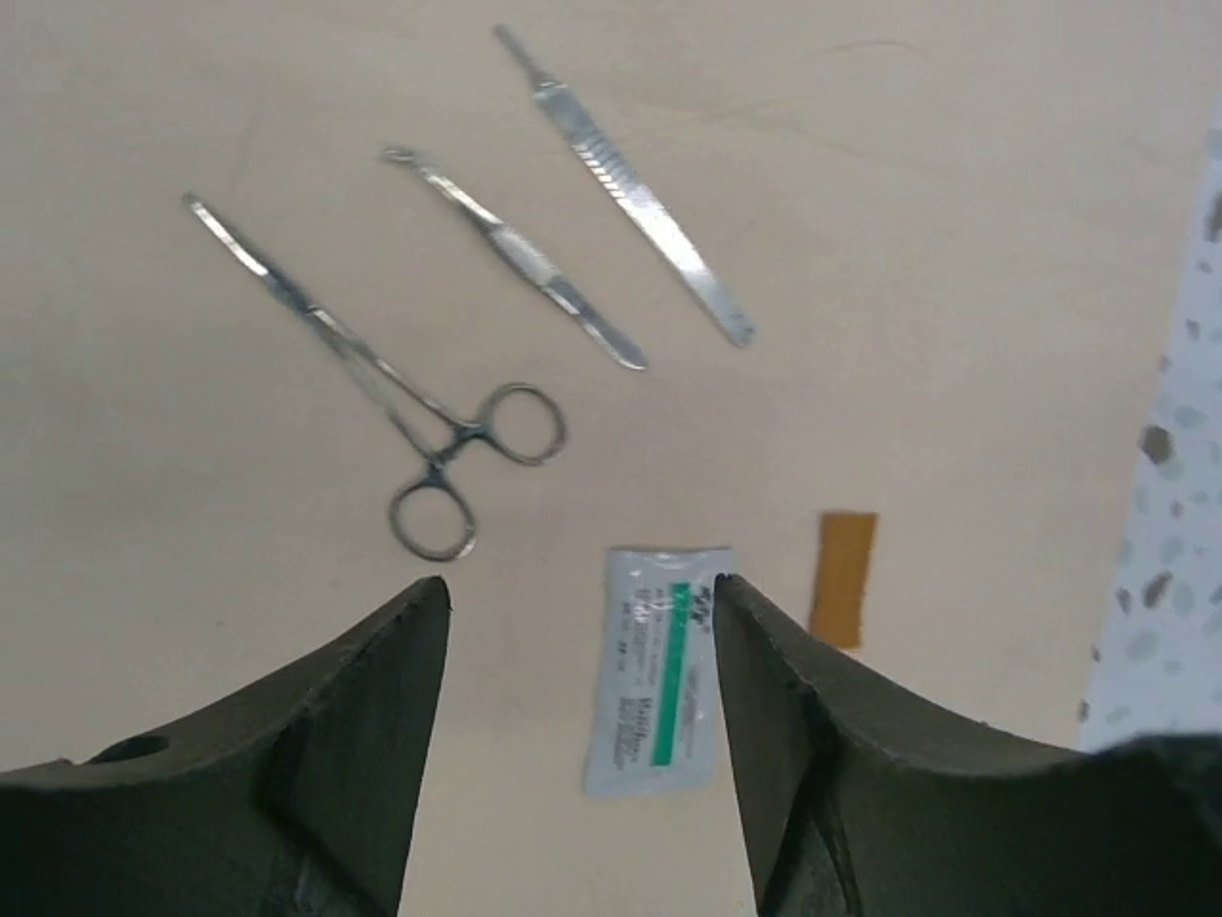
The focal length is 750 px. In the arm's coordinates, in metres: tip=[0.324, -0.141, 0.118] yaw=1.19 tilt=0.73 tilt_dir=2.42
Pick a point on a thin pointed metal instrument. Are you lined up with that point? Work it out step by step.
Thin pointed metal instrument: at (516, 249)
Going straight down, the gripper lands at: (507, 493)
Offset right in the image ≈ 0.005 m
Offset up in the image ≈ 0.077 m
Image right, in the arm's axes = (cos(yaw), sin(yaw)) = (cos(1.19), sin(1.19)) = (0.372, 0.928)
Image up, in the arm's axes = (-sin(yaw), cos(yaw)) = (-0.928, 0.372)
Move = offset right · image right + offset up · image up = 0.005 · (0.372, 0.928) + 0.077 · (-0.928, 0.372) = (-0.070, 0.033) m
Goal = tip + move = (0.324, -0.141) + (-0.070, 0.033) = (0.254, -0.108) m
Distance to move = √((-0.070)² + 0.033²) = 0.077 m
Lined up (within 0.02 m)? 0.077 ≥ 0.02, so no
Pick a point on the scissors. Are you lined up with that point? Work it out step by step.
Scissors: at (354, 352)
Going straight down, the gripper lands at: (507, 493)
Offset right in the image ≈ -0.044 m
Offset up in the image ≈ 0.046 m
Image right, in the arm's axes = (cos(yaw), sin(yaw)) = (cos(1.19), sin(1.19)) = (0.372, 0.928)
Image up, in the arm's axes = (-sin(yaw), cos(yaw)) = (-0.928, 0.372)
Move = offset right · image right + offset up · image up = -0.044 · (0.372, 0.928) + 0.046 · (-0.928, 0.372) = (-0.059, -0.024) m
Goal = tip + move = (0.324, -0.141) + (-0.059, -0.024) = (0.265, -0.165) m
Distance to move = √((-0.059)² + (-0.024)²) = 0.064 m
Lined up (within 0.02 m)? 0.064 ≥ 0.02, so no
